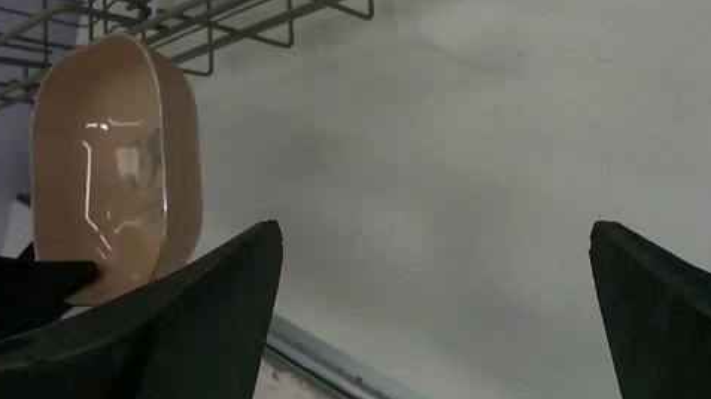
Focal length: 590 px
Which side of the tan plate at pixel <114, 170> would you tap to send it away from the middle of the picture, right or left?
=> right
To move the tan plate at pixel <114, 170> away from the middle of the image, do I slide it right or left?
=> left
